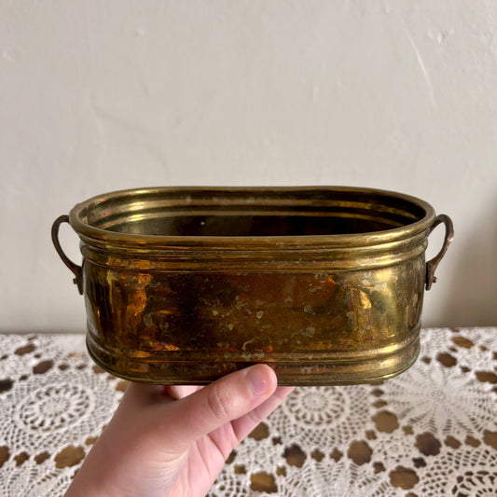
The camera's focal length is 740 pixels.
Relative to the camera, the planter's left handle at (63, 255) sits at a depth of 445 mm.
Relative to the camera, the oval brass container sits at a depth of 390 mm.
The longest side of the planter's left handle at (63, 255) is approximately 48 mm.
